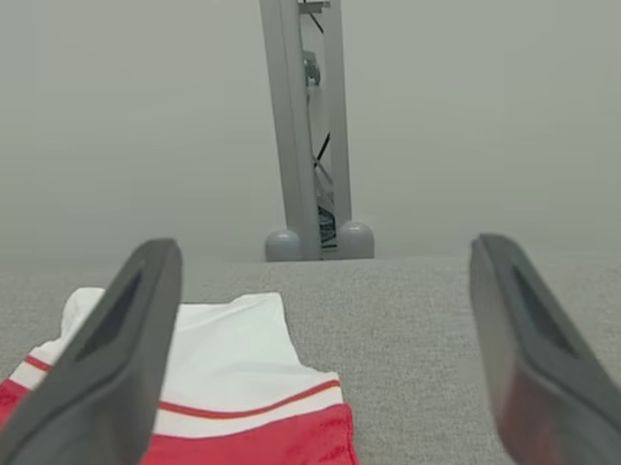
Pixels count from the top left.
Can you see whether pixel x=336, y=378 or pixel x=39, y=108 is farther from the camera?

Pixel x=39, y=108

Pixel x=419, y=5 from pixel x=336, y=378, distance?

45.4 cm

By what amount is pixel x=303, y=90 deeper than pixel x=415, y=300?

29.5 cm

Pixel x=493, y=289 — depth?

9.5 cm

How far does pixel x=613, y=96 lie from the point of view of this shot?

68.9 cm

How far off is pixel x=419, y=5 from whoever took this picture?

66.4 cm

